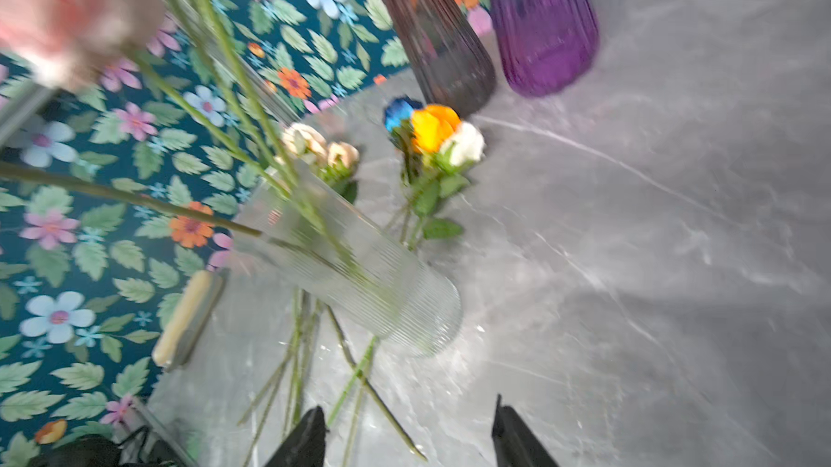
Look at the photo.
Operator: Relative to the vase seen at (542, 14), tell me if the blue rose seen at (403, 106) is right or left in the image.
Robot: left
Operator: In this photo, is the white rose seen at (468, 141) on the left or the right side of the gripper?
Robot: right
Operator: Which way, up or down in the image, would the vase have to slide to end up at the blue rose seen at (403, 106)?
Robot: down
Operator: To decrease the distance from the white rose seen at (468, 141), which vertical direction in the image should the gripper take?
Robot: up
